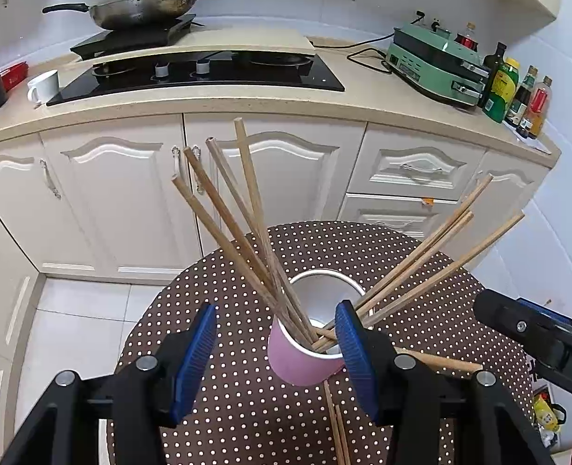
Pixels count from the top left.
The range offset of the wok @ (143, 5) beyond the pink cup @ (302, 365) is 9.9 inches.
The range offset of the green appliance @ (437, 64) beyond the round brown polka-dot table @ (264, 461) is 15.8 inches.
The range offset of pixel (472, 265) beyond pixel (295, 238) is 29.5 inches.
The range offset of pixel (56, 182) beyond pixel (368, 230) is 6.6 inches.
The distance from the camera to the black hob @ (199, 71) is 22.0 inches.
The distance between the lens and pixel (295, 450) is 8.9 inches.
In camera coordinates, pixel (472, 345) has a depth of 12.4 inches.
